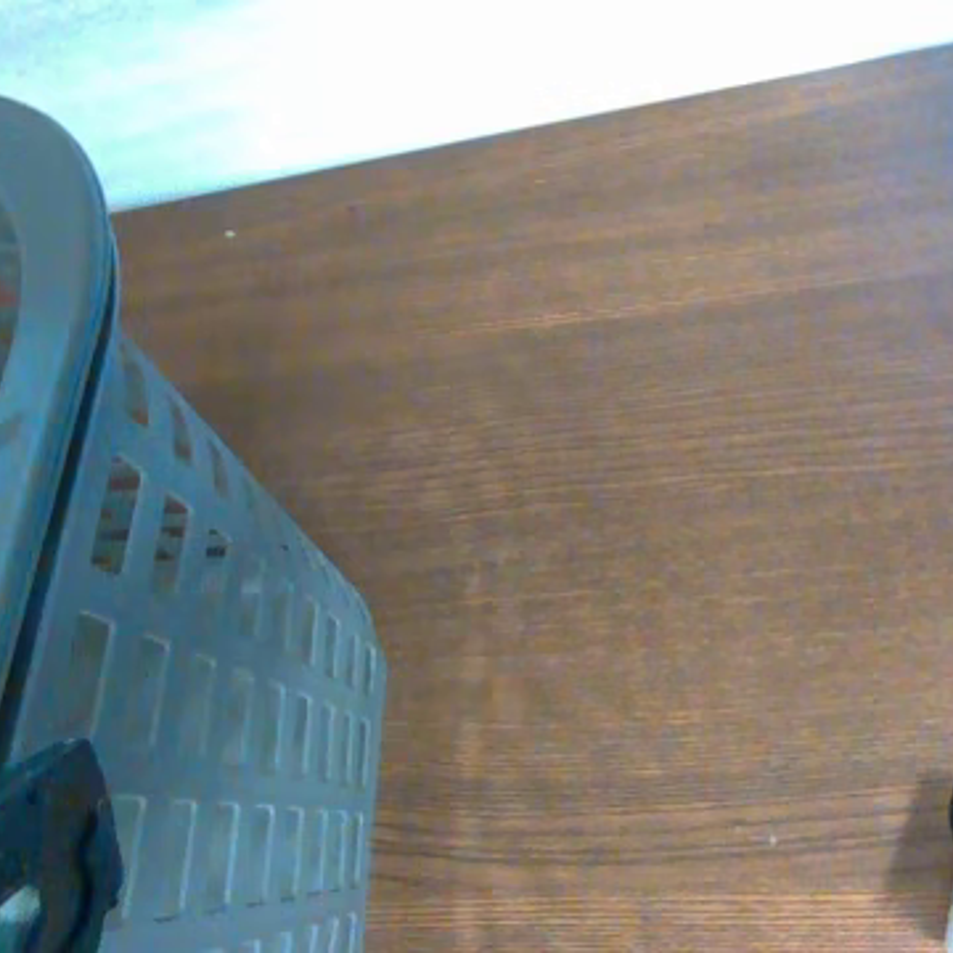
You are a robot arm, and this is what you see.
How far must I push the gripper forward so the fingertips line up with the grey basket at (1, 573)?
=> 4.9 cm
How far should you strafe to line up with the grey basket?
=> left: 8.8 cm
